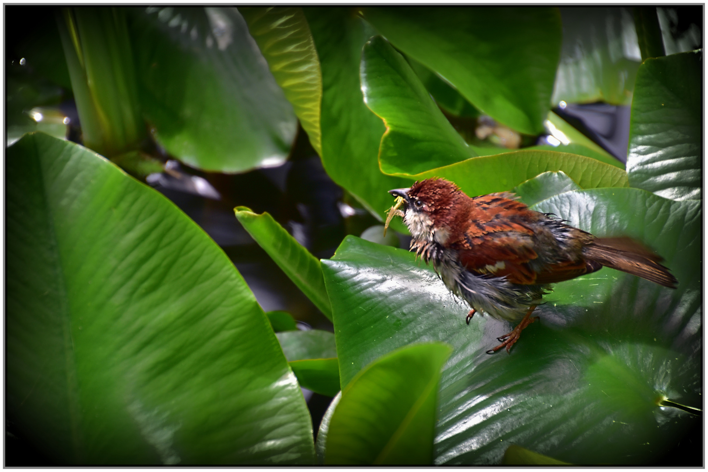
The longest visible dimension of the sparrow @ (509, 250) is 14.5 cm.
